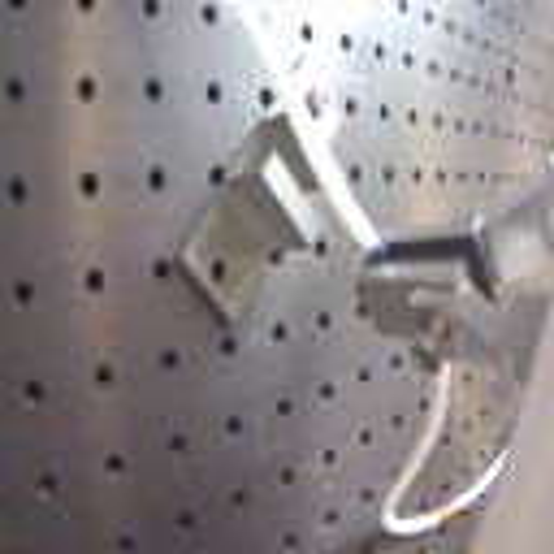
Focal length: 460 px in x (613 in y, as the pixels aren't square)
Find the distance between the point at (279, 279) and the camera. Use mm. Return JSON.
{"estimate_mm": 189}
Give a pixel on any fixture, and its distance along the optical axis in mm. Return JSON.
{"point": [244, 218], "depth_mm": 173}
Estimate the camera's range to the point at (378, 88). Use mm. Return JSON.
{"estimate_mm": 224}
